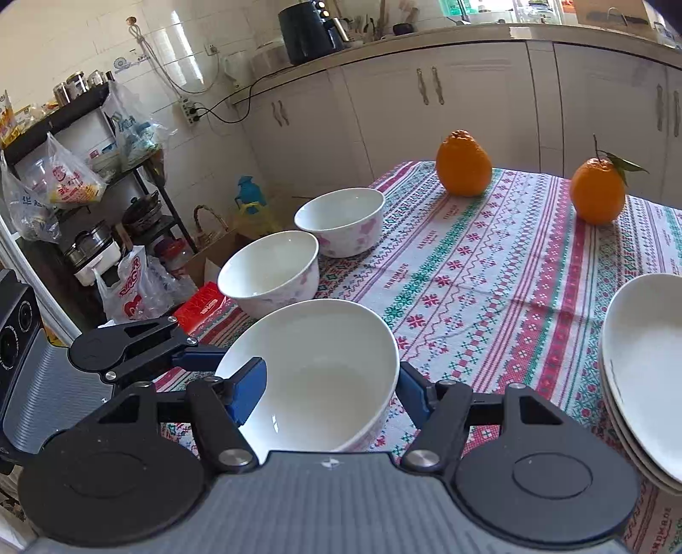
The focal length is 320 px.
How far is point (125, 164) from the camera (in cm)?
101.2
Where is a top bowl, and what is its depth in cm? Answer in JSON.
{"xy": [323, 216], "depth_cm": 39.8}
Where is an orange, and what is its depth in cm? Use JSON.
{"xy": [463, 164], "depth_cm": 36.7}
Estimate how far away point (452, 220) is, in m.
0.37
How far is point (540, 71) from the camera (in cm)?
60.6
